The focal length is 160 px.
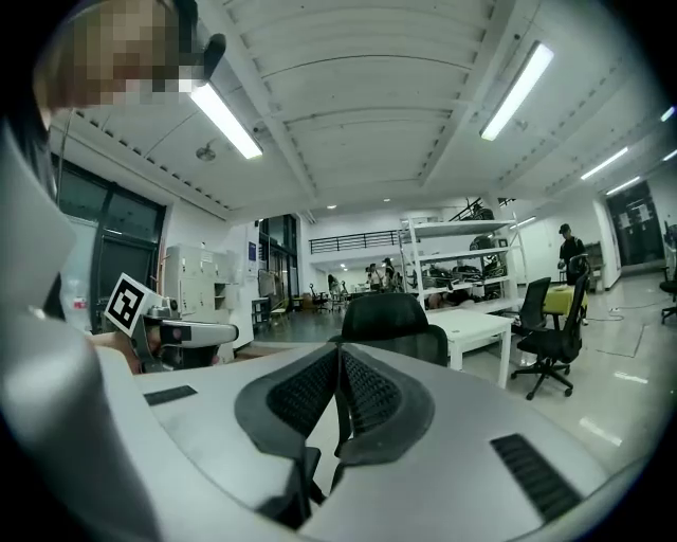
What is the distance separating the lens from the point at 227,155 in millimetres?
1596

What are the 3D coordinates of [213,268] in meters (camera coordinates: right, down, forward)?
(-1.959, 0.039, 2.114)

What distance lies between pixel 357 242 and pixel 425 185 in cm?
355.9

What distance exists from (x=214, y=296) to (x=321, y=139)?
2674 millimetres

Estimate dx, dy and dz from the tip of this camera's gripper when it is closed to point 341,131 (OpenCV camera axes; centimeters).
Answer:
(3.0, -163.8, 146.0)

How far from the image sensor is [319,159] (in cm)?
201.3

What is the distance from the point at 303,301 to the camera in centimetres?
543.2

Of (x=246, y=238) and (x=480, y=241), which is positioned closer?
(x=480, y=241)

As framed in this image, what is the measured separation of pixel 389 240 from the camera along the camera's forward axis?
579.6 cm

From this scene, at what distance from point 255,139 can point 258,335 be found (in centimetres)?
351.4

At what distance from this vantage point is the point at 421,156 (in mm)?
1969

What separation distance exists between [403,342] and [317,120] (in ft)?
6.94

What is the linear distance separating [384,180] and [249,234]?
341.8cm

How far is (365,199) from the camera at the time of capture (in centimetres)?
272.8

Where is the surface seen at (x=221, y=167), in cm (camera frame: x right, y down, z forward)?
(-168.8, -140.9, 177.8)

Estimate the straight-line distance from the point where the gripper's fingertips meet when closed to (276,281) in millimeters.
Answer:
4893

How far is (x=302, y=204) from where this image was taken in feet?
9.19

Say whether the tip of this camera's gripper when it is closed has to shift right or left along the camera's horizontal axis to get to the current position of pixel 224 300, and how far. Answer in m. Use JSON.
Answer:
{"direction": "left", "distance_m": 1.913}

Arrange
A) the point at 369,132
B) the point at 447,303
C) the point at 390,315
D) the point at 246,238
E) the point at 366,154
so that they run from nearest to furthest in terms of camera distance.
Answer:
the point at 390,315, the point at 369,132, the point at 366,154, the point at 447,303, the point at 246,238

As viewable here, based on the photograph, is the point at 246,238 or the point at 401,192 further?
the point at 246,238

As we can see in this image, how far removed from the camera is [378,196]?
2685 mm

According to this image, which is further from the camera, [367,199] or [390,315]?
[367,199]

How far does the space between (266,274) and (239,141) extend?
11.904 feet

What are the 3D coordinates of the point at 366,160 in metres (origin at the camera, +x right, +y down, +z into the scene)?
(0.403, -1.556, 2.095)

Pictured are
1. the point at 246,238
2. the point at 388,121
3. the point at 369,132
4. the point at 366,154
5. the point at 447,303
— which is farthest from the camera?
the point at 246,238

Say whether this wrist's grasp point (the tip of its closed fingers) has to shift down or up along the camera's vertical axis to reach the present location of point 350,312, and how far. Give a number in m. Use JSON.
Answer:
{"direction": "down", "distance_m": 0.140}

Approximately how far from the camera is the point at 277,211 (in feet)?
9.38
